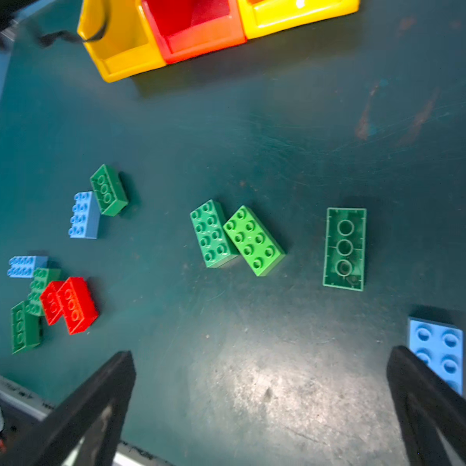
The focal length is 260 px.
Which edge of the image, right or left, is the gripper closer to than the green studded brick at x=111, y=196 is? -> right
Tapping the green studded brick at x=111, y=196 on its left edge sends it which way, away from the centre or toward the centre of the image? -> toward the centre
